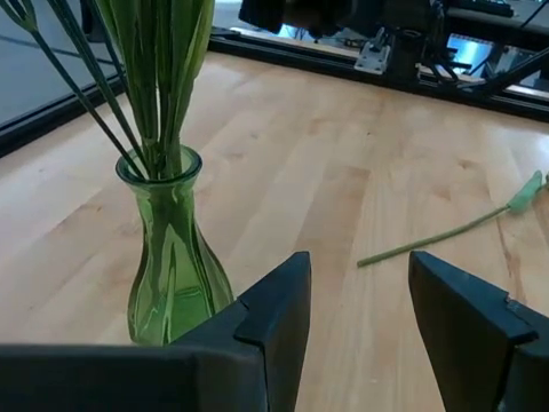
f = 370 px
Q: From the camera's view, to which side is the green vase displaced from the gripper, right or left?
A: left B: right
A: A
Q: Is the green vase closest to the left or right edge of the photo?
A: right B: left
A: B
